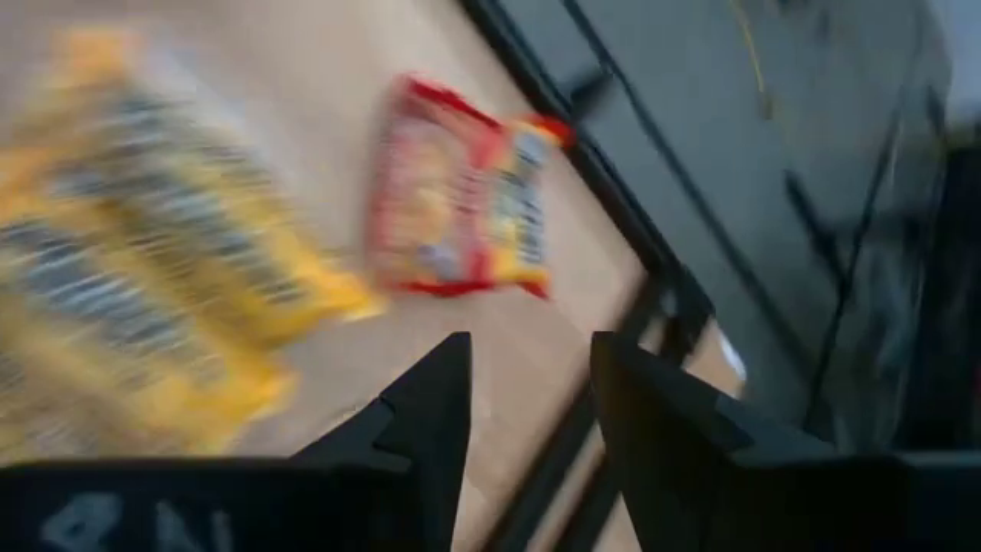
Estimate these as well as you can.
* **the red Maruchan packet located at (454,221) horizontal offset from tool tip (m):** 0.032 left
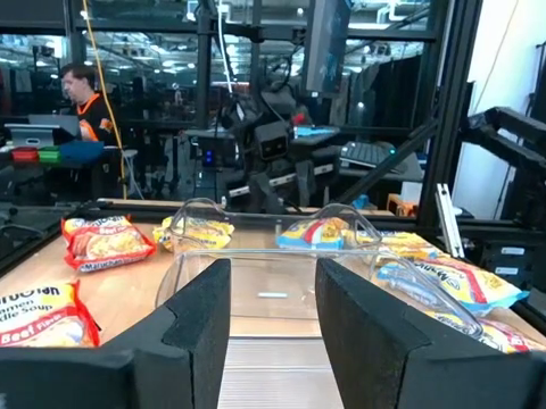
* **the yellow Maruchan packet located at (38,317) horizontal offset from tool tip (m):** 0.206 left
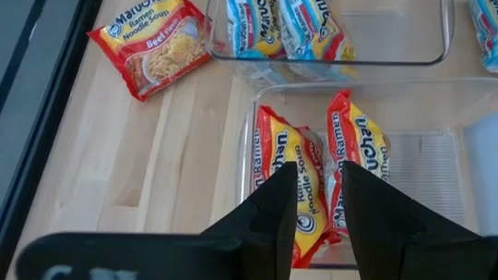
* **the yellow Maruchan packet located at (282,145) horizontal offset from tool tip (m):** 0.018 left
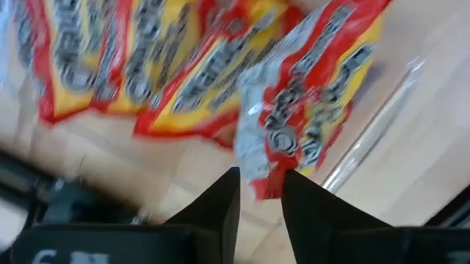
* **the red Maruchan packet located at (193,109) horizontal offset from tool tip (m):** 0.042 left
